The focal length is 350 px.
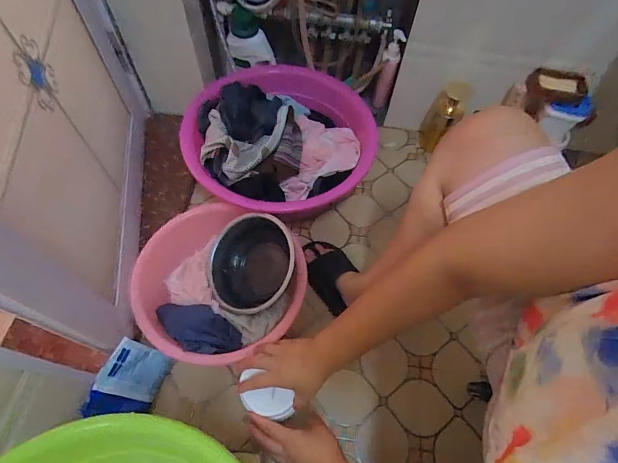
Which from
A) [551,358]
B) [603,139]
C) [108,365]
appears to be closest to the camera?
[551,358]

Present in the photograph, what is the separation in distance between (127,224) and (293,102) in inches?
20.12

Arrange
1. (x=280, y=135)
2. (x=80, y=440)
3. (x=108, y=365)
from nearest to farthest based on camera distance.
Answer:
(x=80, y=440), (x=108, y=365), (x=280, y=135)

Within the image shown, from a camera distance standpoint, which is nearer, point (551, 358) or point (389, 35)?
point (551, 358)

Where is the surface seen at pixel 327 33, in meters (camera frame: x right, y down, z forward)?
(0.045, -0.496, 0.886)

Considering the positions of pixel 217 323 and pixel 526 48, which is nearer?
pixel 217 323

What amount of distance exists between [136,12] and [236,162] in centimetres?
42.3

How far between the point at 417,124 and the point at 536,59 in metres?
0.30

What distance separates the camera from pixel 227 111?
2.718ft

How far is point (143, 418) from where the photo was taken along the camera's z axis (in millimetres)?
356

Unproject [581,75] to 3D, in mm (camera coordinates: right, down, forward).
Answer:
(629, -362, 818)

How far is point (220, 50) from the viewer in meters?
0.93

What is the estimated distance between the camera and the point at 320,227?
889 mm

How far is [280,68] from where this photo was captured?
35.55 inches

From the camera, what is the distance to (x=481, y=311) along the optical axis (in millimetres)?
488

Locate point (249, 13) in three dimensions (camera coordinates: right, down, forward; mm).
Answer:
(-142, -526, 851)

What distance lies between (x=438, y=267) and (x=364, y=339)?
0.14 m

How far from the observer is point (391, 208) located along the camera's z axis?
919mm

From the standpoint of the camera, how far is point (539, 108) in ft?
2.74

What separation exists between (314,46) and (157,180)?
530mm

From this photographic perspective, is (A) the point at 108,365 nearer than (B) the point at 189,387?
Yes

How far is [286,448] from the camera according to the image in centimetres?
52.0

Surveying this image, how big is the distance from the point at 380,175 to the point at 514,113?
34.3 centimetres
